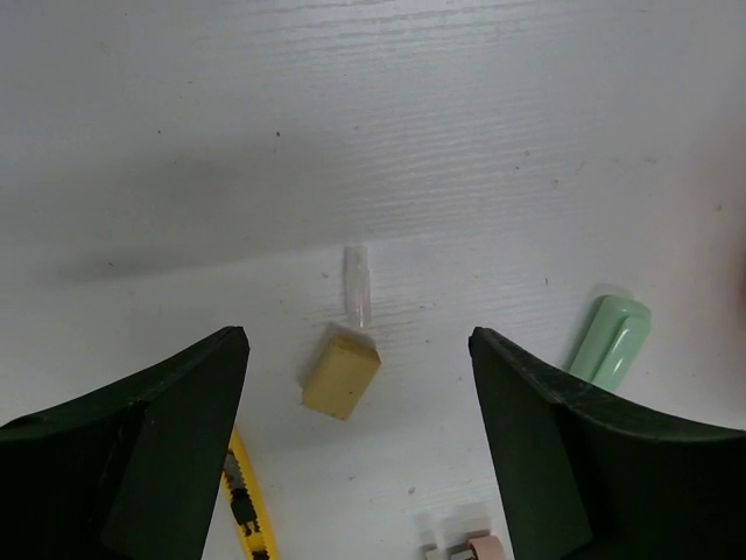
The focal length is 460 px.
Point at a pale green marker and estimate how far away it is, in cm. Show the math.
Pixel: (620, 327)
Endpoints: (589, 330), (637, 354)
Apparent span = sqrt((637 - 589)^2 + (354 - 330)^2) = 54 px
Physical span: about 2.4 cm
Distance = focal length * physical span / apparent span = 460 * 2.4 / 54 = 20.4 cm
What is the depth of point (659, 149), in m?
0.189
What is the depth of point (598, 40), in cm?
16.8
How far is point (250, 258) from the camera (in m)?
0.178
